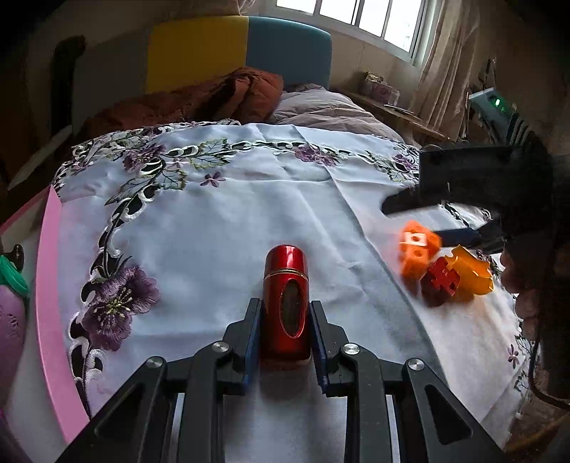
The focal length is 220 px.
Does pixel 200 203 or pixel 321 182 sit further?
pixel 321 182

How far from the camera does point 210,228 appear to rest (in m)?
0.162

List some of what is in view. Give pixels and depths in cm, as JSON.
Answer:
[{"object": "white embroidered cloth", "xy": [221, 228], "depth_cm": 16.4}, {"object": "red metal cylinder", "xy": [286, 301], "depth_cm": 11.1}]

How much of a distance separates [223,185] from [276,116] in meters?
0.430

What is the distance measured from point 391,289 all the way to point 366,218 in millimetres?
84

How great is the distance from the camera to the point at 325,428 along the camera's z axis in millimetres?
83

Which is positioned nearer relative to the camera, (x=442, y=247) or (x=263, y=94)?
(x=442, y=247)

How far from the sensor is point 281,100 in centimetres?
56.3

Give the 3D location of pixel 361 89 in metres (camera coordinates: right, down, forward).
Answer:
(0.489, -1.006, 1.041)

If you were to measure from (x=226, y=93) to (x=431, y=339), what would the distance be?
66.0cm

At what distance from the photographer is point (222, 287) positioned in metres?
0.132

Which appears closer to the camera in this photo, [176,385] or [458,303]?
[176,385]

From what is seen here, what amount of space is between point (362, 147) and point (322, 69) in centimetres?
69.5

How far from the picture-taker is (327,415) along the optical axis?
0.089m

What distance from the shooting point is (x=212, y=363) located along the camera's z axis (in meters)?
0.068

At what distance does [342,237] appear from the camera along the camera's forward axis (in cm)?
18.4

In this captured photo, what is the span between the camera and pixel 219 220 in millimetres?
170

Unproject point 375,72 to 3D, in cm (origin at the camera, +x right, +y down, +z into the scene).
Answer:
(60.0, -114.5, 97.8)
